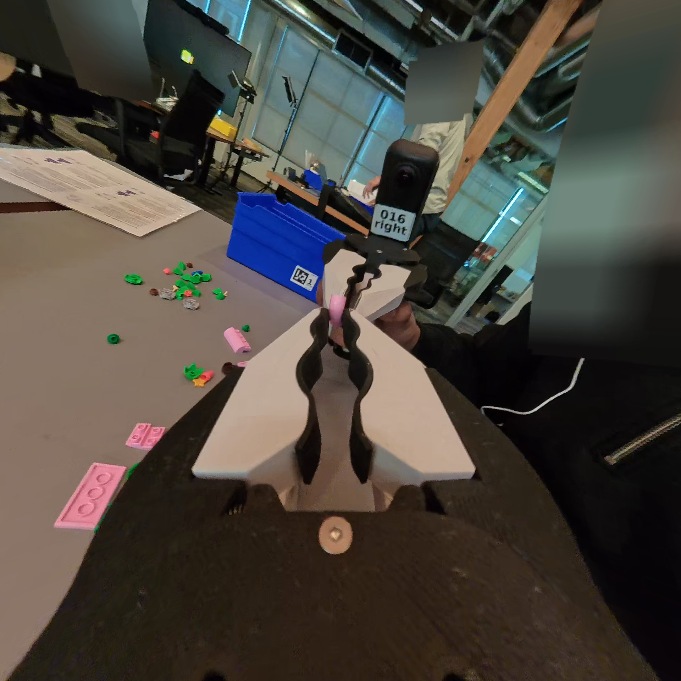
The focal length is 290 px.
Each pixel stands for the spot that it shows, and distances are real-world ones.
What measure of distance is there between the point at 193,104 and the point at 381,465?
2.354 metres

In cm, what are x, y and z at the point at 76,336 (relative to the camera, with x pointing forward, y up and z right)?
(21.7, 0.3, -20.1)

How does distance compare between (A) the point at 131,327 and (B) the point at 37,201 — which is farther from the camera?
(B) the point at 37,201

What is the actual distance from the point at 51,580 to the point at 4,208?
37.4 cm

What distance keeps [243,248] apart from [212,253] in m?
0.049

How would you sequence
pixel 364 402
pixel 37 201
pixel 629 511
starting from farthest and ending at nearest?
pixel 37 201 > pixel 629 511 > pixel 364 402

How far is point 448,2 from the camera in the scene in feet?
10.505

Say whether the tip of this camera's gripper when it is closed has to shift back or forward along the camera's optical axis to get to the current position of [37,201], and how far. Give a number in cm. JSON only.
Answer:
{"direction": "forward", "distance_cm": 18.4}

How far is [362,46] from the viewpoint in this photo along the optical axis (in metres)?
4.601

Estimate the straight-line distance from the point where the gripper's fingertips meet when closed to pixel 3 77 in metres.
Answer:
0.338

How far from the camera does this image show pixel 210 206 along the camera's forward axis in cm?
325.6

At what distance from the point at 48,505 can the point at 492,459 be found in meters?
0.195

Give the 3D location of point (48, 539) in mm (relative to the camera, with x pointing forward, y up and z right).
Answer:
(127, -89, -130)

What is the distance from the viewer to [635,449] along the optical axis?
214mm

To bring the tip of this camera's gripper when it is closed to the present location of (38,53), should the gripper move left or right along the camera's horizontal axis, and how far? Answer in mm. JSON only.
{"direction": "left", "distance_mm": 252}

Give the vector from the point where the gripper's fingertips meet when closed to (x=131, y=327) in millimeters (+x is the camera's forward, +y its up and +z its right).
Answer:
(99, -3, -184)

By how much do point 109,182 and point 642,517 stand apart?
769 mm

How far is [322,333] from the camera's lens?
0.119 m

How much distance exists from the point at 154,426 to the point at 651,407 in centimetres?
36.6

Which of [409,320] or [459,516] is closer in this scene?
[459,516]

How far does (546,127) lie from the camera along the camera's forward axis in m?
3.126

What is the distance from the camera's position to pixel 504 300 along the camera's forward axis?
495.6 cm

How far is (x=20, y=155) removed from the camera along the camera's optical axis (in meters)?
0.406

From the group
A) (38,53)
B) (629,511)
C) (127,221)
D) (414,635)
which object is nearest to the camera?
(414,635)

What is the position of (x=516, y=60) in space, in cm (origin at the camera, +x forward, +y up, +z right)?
(217.0, 212.7, 133.8)

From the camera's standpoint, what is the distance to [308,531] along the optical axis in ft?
0.166
